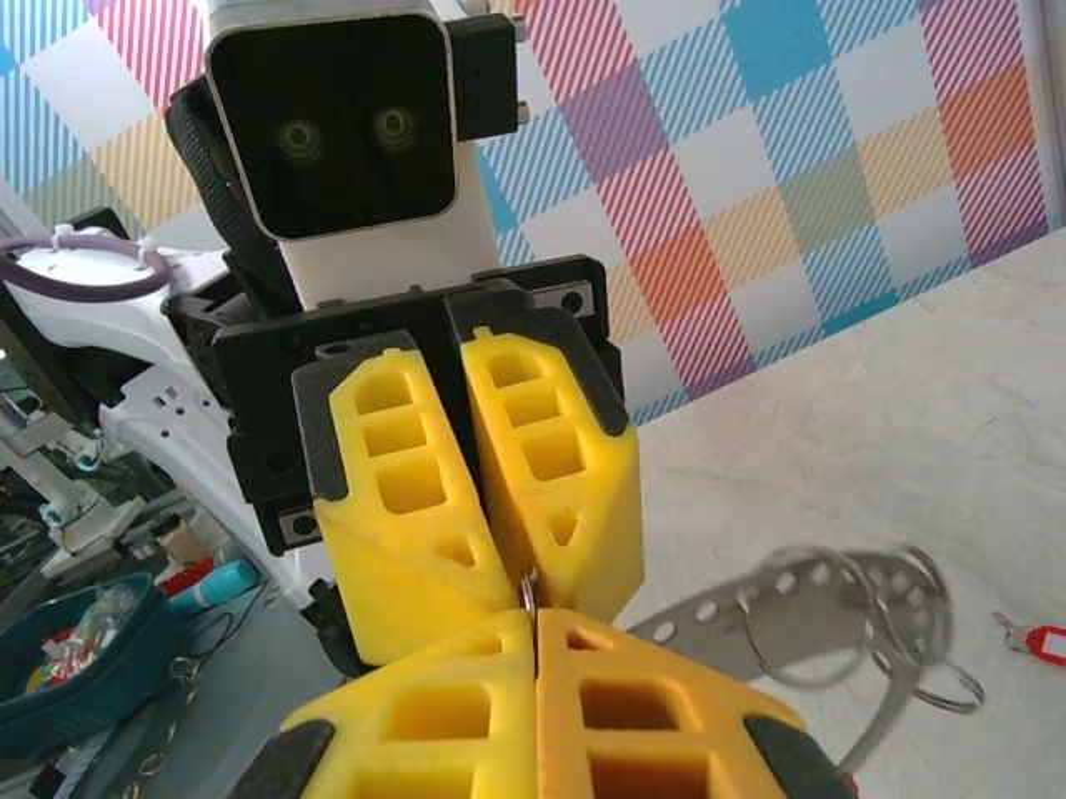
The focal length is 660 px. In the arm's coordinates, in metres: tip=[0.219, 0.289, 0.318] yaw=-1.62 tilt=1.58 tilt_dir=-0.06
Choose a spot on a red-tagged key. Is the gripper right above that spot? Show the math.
Red-tagged key: pixel (1036, 640)
Spot straight below the gripper: below the picture
Offset right in the picture ≈ 0.166 m
Offset up in the picture ≈ 0.194 m
Picture right, in the arm's axes = (cos(yaw), sin(yaw)) = (cos(-1.62), sin(-1.62)) = (-0.049, -0.999)
Picture up, in the arm's axes = (-sin(yaw), cos(yaw)) = (0.999, -0.049)
Move = offset right × picture right + offset up × picture up = 0.166 × (-0.049, -0.999) + 0.194 × (0.999, -0.049) = (0.186, -0.175) m
New position = tip + move = (0.219, 0.289) + (0.186, -0.175) = (0.405, 0.114) m
Length of the move = √(0.186² + (-0.175)²) = 0.255 m
Lined up (within 0.02 m)? 0.255 ≥ 0.02, so no
